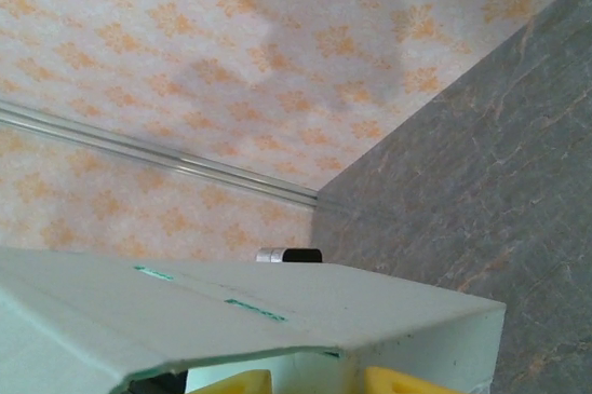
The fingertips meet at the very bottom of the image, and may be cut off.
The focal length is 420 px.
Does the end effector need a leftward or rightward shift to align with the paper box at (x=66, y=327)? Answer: left
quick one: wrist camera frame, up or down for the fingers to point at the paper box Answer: up
